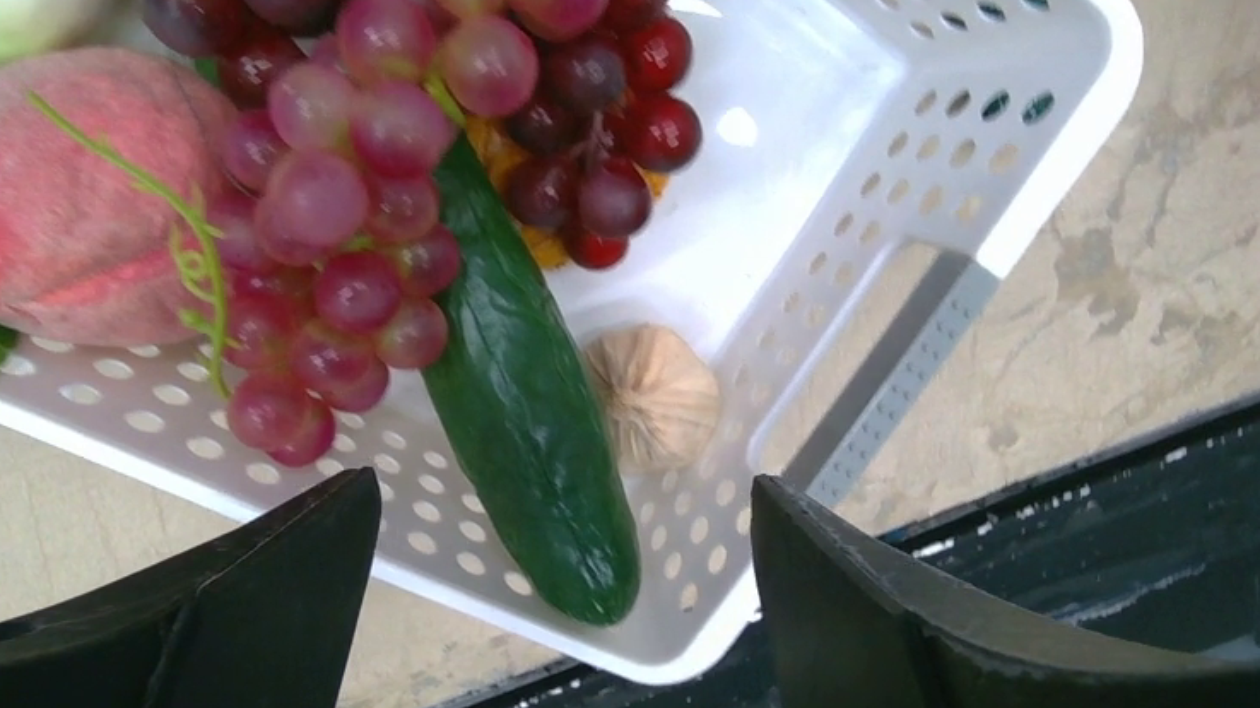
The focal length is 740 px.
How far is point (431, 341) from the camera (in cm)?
17.3
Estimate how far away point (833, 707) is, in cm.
9.7
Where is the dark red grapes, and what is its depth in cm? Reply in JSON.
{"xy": [544, 192], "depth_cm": 19.7}
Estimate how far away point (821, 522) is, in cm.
11.3
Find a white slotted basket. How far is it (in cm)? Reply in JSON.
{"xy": [958, 122], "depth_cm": 20.9}
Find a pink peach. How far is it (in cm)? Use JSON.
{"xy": [45, 199], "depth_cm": 14.8}
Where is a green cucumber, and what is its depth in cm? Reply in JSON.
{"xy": [524, 411], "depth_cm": 18.4}
